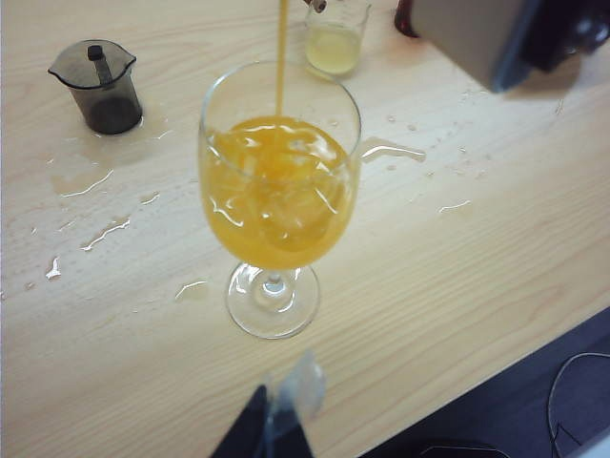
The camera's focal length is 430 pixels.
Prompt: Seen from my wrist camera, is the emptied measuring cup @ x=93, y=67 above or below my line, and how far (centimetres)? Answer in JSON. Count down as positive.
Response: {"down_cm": -1.9}

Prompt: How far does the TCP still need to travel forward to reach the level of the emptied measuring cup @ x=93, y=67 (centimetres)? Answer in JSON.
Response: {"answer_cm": 34.1}

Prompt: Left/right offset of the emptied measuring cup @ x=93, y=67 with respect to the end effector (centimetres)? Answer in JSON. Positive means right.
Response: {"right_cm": -18.9}

